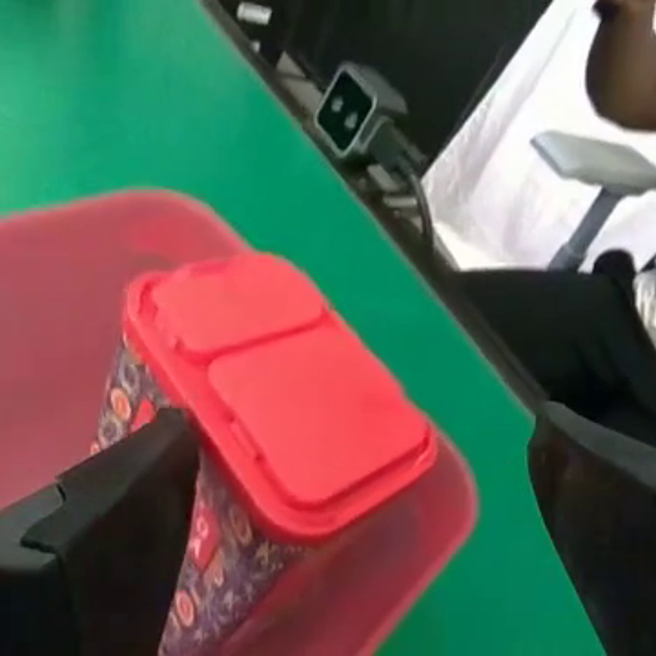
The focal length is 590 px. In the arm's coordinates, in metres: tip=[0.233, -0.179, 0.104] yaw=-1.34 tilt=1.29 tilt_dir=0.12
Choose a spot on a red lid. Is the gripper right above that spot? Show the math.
Red lid: at (265, 394)
Spot straight below the gripper: (362, 438)
Offset right in the image ≈ -0.019 m
Offset up in the image ≈ 0.005 m
Image right, in the arm's axes = (cos(yaw), sin(yaw)) = (cos(-1.34), sin(-1.34)) = (0.229, -0.973)
Image up, in the arm's axes = (-sin(yaw), cos(yaw)) = (0.973, 0.229)
Move = offset right × image right + offset up × image up = -0.019 × (0.229, -0.973) + 0.005 × (0.973, 0.229) = (0.001, 0.020) m
Target = tip + move = (0.233, -0.179) + (0.001, 0.020) = (0.234, -0.159) m
Length of the move = √(0.001² + 0.020²) = 0.02002 m
Lined up (within 0.02 m)? 0.02002 ≥ 0.02, so no
